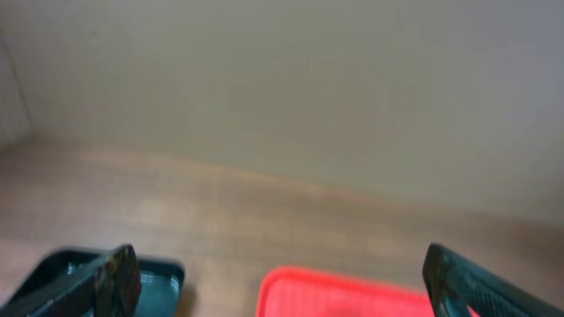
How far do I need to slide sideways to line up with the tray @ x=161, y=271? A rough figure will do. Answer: My estimate is 17 cm left.
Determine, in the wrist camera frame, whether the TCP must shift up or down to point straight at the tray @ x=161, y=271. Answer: Move the hand down.
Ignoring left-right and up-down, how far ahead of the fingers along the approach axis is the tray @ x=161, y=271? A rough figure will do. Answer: The tray @ x=161, y=271 is 22 cm ahead.
